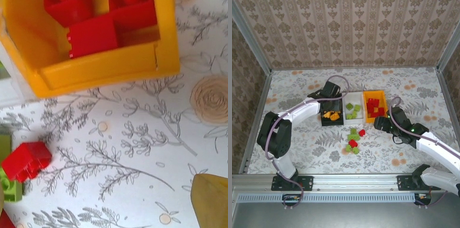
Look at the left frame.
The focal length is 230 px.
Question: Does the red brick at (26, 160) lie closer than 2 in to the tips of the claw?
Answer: no

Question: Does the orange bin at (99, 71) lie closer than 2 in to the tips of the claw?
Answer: no

